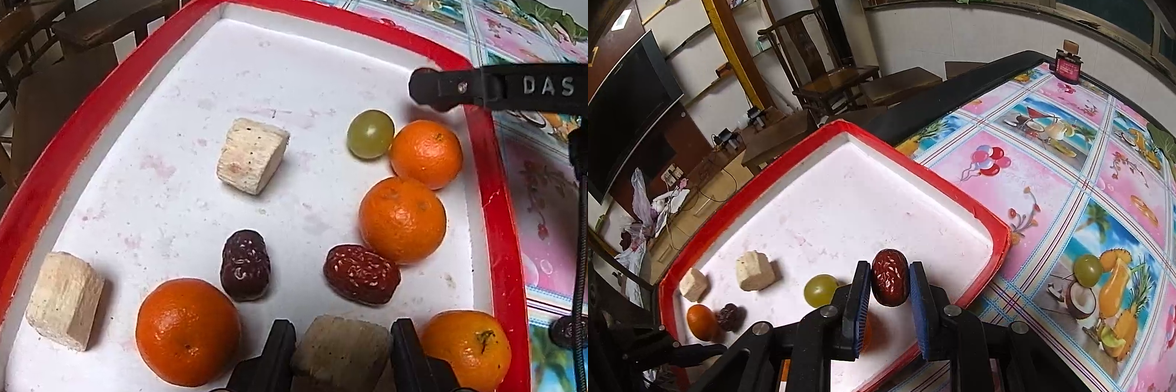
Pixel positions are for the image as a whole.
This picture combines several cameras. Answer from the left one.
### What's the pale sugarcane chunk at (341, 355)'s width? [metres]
0.027 metres.

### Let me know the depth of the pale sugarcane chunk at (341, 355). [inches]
4.1 inches.

